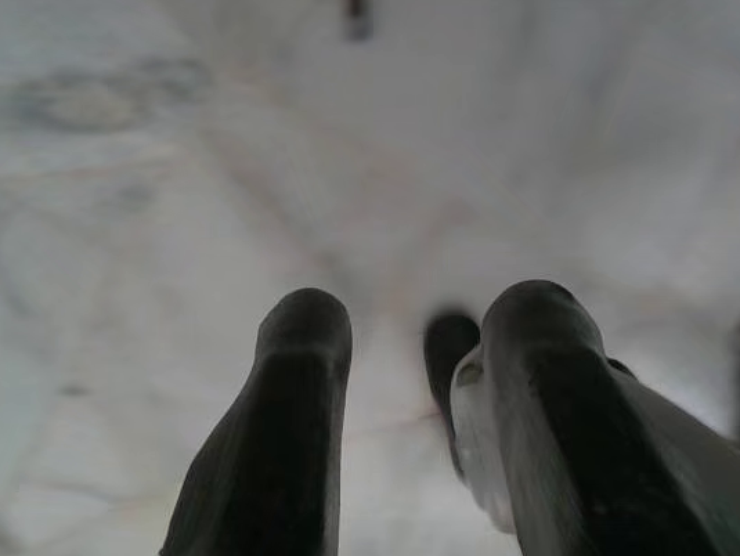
How far would I have to move to get from the point at 302,264 to the point at 224,76 in a straight line in centimeters? Leave out the unit. 22.3
Could you estimate how far the point at 224,76 is from the camera in centimeters? Leave out the unit. 61.4
How far is the point at 307,412 from where the picture was taken in centimeters? Leave out the unit. 6.5
Say the depth of the point at 302,264. (in centimeters) Leave out the unit. 61.2
Give me the range from the camera to the point at 89,375. (in centimeters) Leave out the unit. 65.3
How far does the point at 296,237 lie from the point of view of this shot in centimeters? Leave out the unit. 61.1
Depth to the point at 125,85, please. (in centimeters) Leave out the unit. 63.5
Quick one: depth of the point at 417,238 in centimeters? Leave out the unit. 59.4
